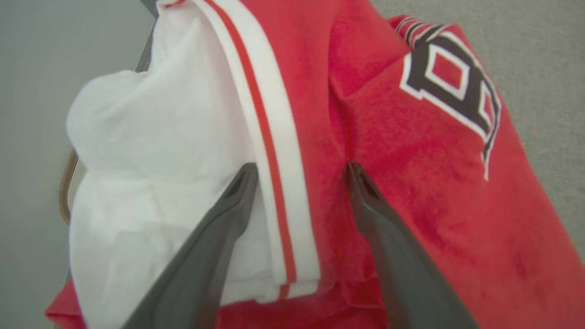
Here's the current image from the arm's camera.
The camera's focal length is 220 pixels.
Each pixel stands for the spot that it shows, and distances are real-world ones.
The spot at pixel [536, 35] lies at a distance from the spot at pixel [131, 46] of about 63.5 cm.
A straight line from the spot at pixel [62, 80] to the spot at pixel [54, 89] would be 2.1 cm long.
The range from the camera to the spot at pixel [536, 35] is 15.9 cm.
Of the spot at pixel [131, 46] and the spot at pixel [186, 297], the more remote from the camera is the spot at pixel [131, 46].
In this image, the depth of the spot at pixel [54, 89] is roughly 34.3 cm.
